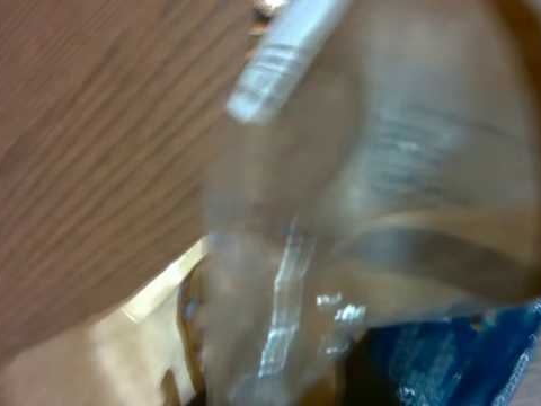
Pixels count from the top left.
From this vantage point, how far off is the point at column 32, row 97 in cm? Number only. 22.8
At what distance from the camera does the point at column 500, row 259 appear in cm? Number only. 14.9
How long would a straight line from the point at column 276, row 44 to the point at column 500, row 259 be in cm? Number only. 13.6
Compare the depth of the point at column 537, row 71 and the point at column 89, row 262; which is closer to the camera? point at column 537, row 71
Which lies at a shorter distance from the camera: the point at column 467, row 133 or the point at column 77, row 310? point at column 467, row 133
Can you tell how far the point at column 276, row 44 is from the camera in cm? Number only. 16.4
